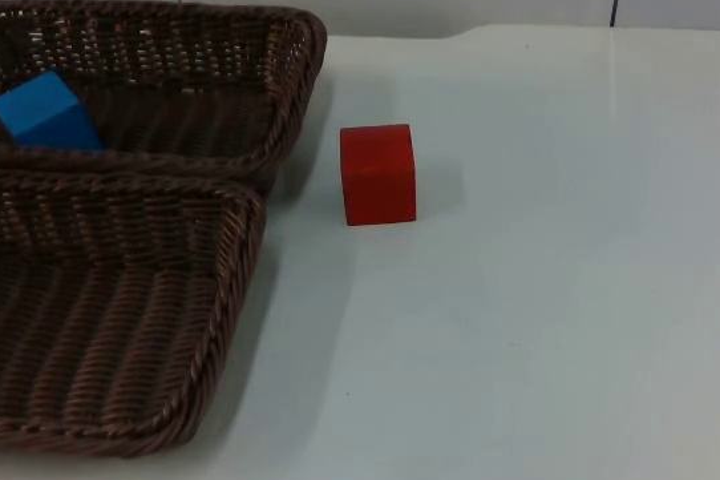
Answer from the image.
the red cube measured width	0.049 m.
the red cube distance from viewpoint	0.540 m.
